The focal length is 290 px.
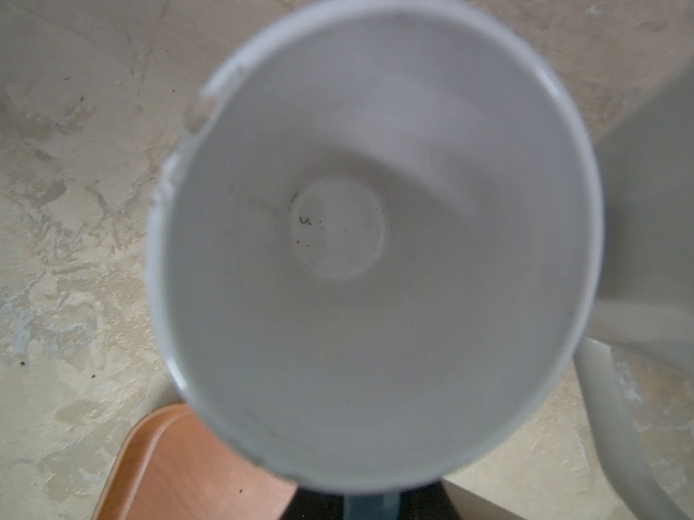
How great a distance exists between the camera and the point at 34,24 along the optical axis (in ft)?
0.644

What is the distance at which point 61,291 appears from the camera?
182mm

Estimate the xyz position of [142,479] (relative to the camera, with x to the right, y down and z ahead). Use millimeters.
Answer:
(-108, 109, 165)

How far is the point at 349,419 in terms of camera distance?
0.066 m

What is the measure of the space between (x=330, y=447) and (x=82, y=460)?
0.196m

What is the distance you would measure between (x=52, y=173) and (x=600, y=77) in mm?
317

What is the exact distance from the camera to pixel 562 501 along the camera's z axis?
0.138 meters

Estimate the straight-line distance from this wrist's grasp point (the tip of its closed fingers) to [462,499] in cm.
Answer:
9.6

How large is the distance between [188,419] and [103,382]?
0.181ft

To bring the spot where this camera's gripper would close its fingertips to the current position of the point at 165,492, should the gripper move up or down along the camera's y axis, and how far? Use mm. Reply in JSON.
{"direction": "down", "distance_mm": 66}

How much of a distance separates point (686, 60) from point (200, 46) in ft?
0.887

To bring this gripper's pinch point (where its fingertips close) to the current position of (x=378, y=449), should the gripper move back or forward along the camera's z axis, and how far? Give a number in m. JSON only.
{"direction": "back", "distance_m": 0.036}

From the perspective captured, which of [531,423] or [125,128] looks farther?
[125,128]

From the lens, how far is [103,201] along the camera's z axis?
0.597 ft

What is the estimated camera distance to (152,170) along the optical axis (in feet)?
0.588

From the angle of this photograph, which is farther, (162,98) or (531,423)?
(162,98)

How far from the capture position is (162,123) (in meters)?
0.180

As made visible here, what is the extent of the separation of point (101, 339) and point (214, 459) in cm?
9.0

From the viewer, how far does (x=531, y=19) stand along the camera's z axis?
0.501 ft

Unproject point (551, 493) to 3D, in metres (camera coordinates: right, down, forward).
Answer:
(0.102, 0.108, 0.139)

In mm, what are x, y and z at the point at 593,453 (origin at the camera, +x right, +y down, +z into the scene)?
(123, 90, 137)

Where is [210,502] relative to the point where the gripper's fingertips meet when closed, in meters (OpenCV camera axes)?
(-0.077, 0.069, 0.065)

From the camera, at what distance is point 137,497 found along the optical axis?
0.165m

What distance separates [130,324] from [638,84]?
304 mm
